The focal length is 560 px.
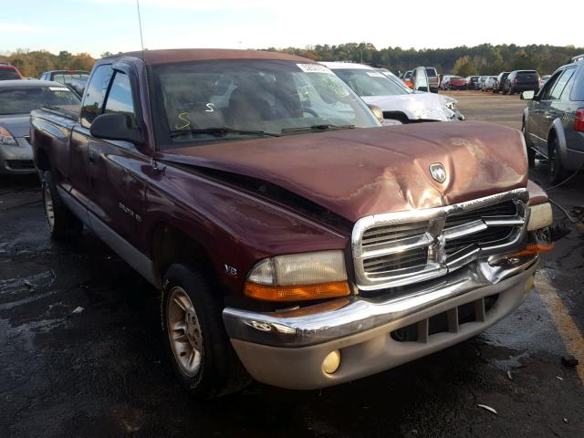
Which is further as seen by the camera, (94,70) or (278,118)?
(94,70)

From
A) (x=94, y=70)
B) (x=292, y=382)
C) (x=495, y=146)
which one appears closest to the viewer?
(x=292, y=382)

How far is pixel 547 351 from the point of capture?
11.5 ft

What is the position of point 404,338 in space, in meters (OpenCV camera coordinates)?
(0.53, 0.57, 2.67)

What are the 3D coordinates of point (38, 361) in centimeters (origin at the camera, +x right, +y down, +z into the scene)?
(-162, 91, 360)

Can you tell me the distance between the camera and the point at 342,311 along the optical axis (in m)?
2.37

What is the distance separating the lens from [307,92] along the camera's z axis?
4145 mm

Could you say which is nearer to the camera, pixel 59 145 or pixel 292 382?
pixel 292 382

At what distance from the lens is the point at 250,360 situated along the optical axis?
8.27 ft

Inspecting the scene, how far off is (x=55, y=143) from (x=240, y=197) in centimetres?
365

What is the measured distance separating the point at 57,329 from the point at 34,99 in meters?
7.79

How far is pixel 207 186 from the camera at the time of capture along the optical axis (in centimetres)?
284

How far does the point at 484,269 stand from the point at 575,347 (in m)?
1.19

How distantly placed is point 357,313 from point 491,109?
25287 mm

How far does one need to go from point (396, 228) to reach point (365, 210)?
21 centimetres

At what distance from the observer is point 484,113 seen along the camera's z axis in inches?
885

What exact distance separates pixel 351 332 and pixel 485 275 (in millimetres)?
889

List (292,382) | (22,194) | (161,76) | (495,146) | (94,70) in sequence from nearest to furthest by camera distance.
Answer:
(292,382)
(495,146)
(161,76)
(94,70)
(22,194)

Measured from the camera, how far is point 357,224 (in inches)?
94.8

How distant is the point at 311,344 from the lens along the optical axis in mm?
2334

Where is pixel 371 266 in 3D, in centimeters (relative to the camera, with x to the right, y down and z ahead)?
(36, 21, 252)

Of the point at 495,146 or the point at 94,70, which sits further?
the point at 94,70

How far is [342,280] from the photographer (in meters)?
2.44
